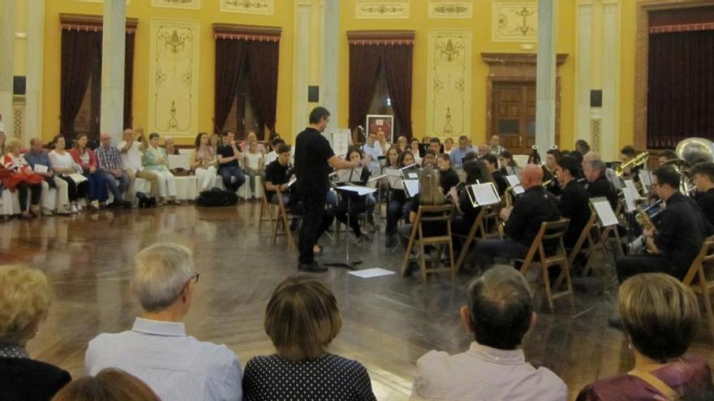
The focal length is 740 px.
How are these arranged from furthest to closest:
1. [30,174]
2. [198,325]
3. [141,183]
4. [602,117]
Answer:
[602,117] → [141,183] → [30,174] → [198,325]

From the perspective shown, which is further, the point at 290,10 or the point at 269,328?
the point at 290,10

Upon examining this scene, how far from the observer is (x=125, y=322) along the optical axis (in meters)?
5.17

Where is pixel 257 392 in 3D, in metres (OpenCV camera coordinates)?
(-0.30, 0.59, 2.28)

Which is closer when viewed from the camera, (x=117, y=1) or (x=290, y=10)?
(x=117, y=1)

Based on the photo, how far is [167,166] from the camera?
44.4ft

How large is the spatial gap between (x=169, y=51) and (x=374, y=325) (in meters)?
11.4

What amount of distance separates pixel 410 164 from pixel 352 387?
7.45 metres

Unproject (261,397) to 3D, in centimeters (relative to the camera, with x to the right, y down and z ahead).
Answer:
(-29, 60, 227)

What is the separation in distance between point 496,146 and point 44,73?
8.73m

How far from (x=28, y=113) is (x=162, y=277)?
12.9 m

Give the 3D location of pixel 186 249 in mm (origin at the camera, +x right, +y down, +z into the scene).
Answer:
(-615, 178, 2676)

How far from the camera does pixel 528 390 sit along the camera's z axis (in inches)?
86.1

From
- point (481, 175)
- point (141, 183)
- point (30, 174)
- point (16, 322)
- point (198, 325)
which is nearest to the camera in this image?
point (16, 322)

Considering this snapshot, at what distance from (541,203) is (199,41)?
10.9m

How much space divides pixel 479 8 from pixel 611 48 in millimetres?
2772

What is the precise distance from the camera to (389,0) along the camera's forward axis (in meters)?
15.8

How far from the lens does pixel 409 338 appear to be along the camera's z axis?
487cm

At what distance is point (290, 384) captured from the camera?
2.24 metres

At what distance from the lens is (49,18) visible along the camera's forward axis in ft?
47.1

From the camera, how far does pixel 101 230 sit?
376 inches

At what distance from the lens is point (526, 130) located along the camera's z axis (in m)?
15.4

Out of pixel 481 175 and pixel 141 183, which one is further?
pixel 141 183
